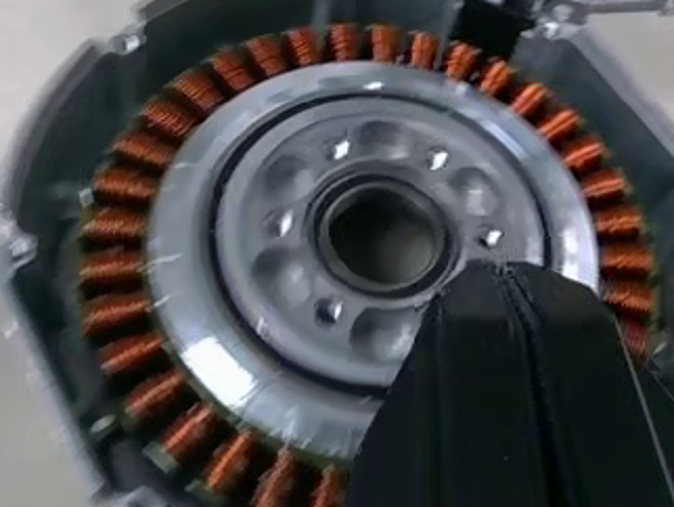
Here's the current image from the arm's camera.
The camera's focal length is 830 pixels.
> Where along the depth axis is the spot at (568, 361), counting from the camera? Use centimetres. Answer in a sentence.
In this image, the depth of the spot at (568, 361) is roughly 7.0cm.
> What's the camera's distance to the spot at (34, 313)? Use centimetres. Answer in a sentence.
The spot at (34, 313) is at a depth of 10.2cm.
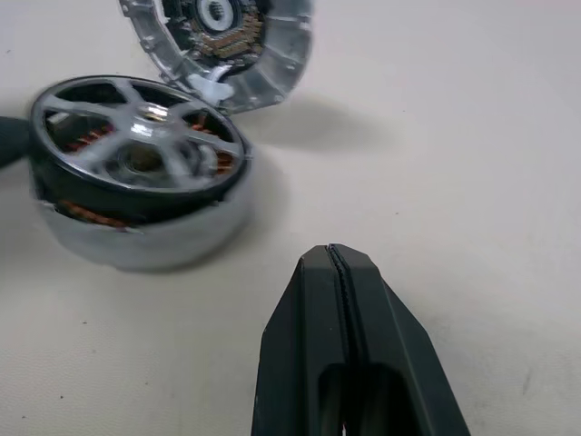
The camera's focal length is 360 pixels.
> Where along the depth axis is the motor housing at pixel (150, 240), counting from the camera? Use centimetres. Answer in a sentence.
In this image, the depth of the motor housing at pixel (150, 240) is roughly 13.8cm.
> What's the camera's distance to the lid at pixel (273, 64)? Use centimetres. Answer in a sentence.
The lid at pixel (273, 64) is at a depth of 18.2cm.
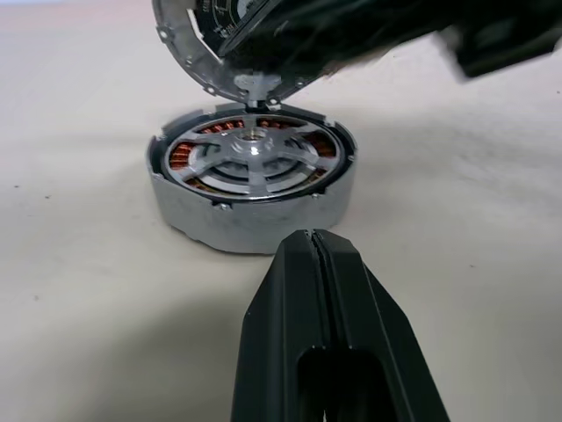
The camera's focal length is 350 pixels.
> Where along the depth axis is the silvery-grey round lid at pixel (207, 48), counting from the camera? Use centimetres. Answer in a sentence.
In this image, the depth of the silvery-grey round lid at pixel (207, 48) is roughly 17.3cm.
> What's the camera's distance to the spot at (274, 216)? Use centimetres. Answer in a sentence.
The spot at (274, 216) is at a depth of 13.3cm.
